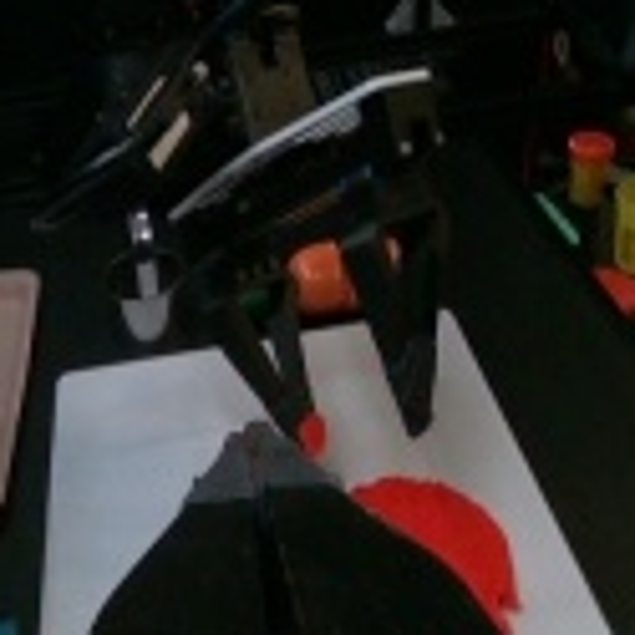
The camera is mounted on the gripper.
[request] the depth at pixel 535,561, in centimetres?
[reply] 39 centimetres
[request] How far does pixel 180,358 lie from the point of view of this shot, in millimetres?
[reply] 504 millimetres
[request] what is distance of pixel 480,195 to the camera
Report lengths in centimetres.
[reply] 63 centimetres
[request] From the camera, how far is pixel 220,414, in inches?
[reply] 18 inches
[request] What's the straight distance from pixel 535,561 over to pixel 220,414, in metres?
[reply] 0.18 metres
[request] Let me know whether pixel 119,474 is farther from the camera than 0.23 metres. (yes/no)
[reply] yes
